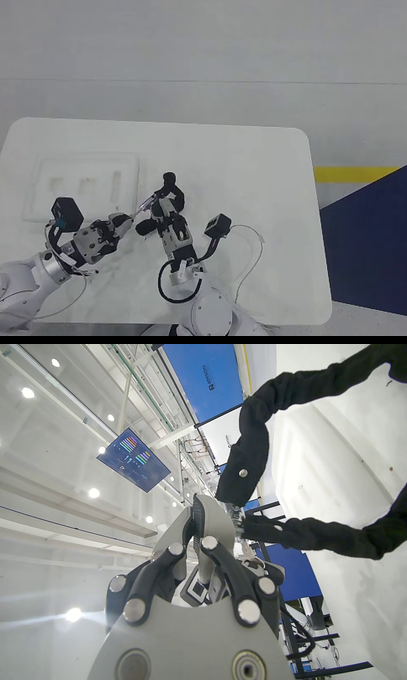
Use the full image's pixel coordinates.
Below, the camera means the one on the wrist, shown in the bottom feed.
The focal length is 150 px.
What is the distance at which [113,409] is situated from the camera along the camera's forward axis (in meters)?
4.229

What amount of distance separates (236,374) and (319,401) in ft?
10.398

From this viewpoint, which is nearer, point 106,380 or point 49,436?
point 49,436

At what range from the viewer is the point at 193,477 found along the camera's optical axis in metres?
6.127

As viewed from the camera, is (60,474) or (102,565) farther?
(102,565)

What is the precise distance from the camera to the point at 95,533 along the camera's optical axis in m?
3.756

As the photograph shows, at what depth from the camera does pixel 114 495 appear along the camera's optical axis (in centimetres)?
415.2

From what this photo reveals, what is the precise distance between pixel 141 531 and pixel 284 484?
191.14 inches

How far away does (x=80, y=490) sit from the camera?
3.447 meters

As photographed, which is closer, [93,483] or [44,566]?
[44,566]

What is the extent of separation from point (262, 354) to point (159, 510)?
15.852 feet

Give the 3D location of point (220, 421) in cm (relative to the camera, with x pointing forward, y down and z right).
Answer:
(318.8, -184.4, 52.4)

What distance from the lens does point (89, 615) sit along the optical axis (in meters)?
3.239

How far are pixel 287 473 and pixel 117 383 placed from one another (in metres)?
5.774

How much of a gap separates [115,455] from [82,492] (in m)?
1.350

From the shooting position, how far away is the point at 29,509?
2724mm

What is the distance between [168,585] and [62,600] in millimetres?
4290

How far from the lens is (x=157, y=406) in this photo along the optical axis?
14.805ft

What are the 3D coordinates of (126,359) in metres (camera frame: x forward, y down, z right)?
(3.993, -4.176, -1.934)

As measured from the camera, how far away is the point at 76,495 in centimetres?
324.1

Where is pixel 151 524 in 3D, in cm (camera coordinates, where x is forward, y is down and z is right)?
(504.6, 54.2, -144.7)
